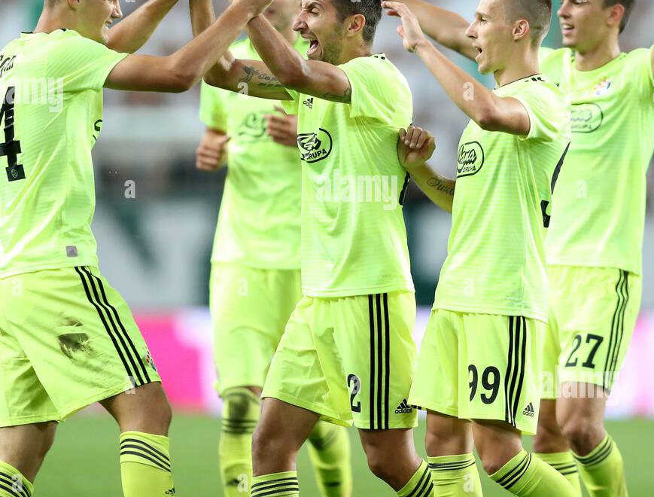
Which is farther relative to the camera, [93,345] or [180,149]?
[180,149]

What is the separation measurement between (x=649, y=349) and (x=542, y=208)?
10748 mm

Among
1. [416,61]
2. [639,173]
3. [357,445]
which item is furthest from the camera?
[416,61]

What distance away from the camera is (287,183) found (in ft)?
44.1

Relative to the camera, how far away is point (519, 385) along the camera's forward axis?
32.5 ft

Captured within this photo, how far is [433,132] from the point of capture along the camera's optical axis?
25215 mm

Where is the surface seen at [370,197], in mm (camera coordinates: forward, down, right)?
(10396, -204, 175)

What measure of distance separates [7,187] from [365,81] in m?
1.50

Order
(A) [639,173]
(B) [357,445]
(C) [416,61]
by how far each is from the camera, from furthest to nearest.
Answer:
(C) [416,61]
(B) [357,445]
(A) [639,173]

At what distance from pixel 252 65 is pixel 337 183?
1.10 m

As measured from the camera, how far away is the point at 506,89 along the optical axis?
33.6 feet

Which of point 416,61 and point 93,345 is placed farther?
point 416,61

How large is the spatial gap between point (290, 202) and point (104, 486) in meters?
2.52

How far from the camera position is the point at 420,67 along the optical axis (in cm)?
2534

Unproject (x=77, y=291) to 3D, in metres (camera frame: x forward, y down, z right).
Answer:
(9.54, 0.16, -0.92)

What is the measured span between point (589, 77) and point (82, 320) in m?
3.84

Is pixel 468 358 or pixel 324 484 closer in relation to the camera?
pixel 468 358

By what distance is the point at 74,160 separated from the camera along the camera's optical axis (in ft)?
31.9

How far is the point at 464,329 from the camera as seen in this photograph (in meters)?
10.0

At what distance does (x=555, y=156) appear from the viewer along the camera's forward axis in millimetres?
10362

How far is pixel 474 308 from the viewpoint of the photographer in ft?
32.8

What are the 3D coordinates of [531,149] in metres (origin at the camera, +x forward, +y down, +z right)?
(10.21, -0.39, 0.81)

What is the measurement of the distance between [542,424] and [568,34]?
1.90 m
